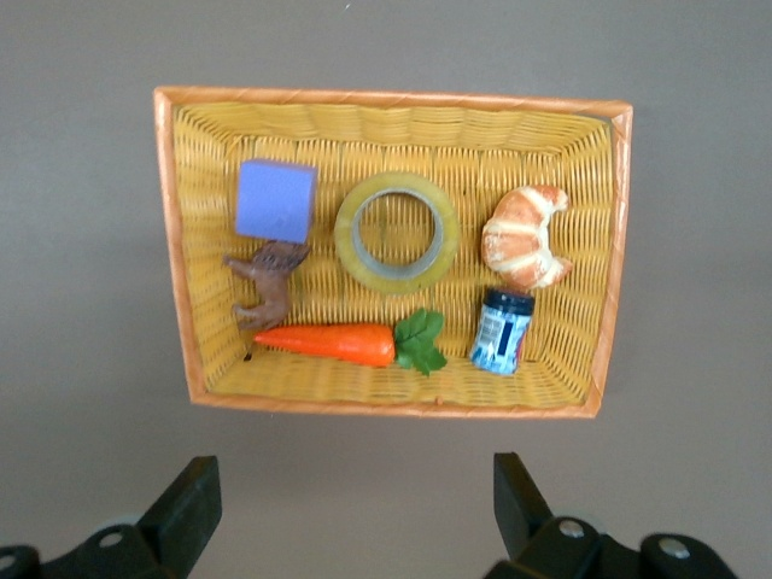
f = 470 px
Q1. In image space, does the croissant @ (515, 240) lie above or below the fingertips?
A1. Above

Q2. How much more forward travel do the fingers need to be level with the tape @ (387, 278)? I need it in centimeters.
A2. 27.2 cm

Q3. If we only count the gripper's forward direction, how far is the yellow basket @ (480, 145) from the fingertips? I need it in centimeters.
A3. 28.9 cm

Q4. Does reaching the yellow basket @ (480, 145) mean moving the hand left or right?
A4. Right

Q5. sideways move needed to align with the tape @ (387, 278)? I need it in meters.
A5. 0.013 m to the right

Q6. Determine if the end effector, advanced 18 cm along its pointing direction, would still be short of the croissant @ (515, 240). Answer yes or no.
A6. Yes

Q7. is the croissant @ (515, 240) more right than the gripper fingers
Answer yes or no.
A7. Yes

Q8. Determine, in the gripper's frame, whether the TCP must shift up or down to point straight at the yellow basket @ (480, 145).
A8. Up

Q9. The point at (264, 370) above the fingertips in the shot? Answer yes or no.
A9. Yes

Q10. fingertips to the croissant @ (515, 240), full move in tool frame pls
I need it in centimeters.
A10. 12.7 cm to the right, then 7.5 cm up, then 26.4 cm forward

